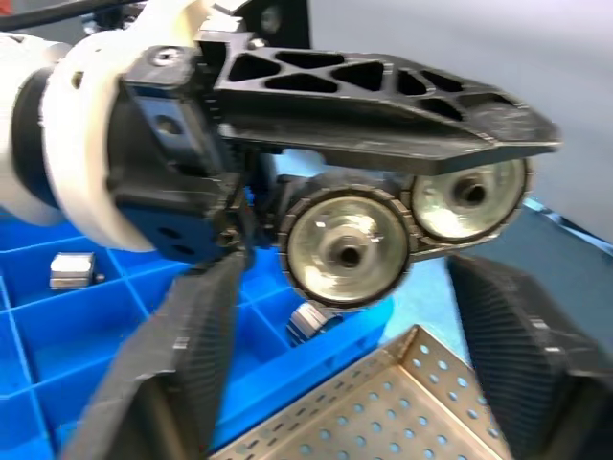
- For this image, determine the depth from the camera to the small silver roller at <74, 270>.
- about 22.7 centimeters
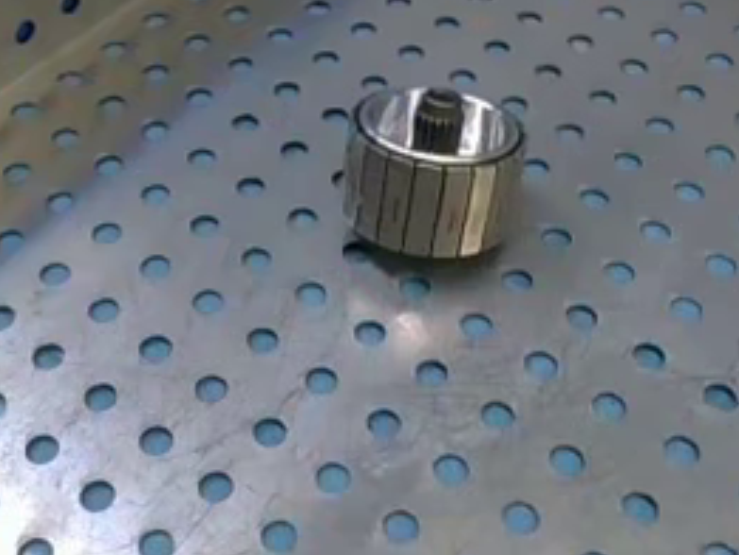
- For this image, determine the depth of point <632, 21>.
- about 29.3 centimeters
